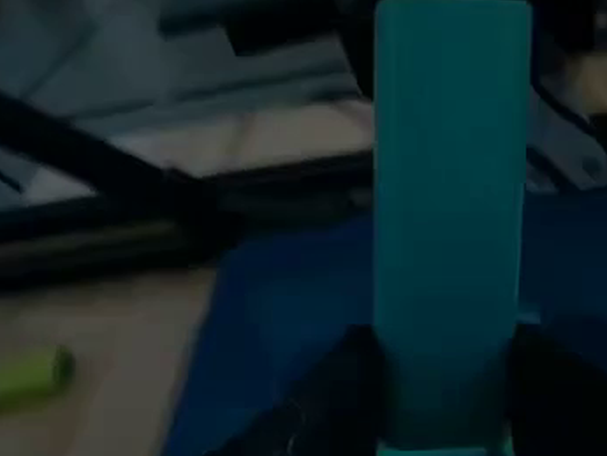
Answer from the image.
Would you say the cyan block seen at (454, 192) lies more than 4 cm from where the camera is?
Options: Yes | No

Yes

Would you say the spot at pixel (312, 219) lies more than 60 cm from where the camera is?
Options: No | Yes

No

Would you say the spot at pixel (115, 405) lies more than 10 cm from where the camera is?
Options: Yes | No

Yes

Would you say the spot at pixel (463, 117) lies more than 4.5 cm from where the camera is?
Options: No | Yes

Yes

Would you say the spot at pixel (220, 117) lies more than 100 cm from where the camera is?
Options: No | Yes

No

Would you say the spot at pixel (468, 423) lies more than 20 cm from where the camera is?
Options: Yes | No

No

